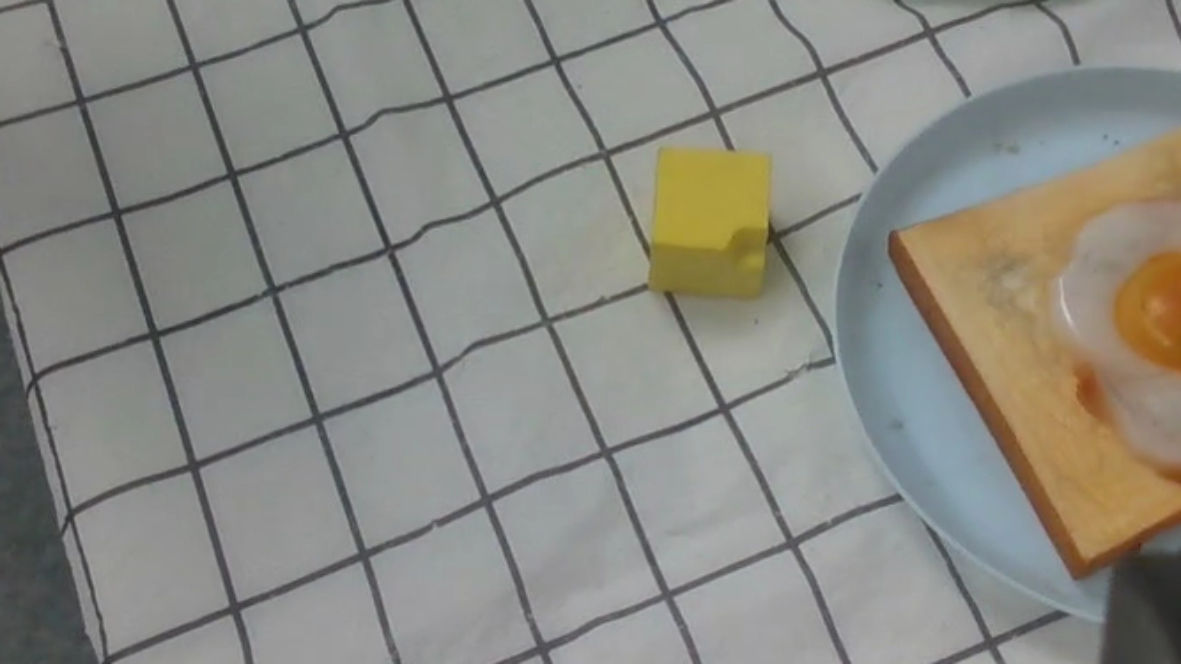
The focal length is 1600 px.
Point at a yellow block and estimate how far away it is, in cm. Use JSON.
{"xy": [712, 183], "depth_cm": 50.1}
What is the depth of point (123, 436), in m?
0.510
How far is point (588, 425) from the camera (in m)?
0.502
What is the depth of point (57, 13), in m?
0.596
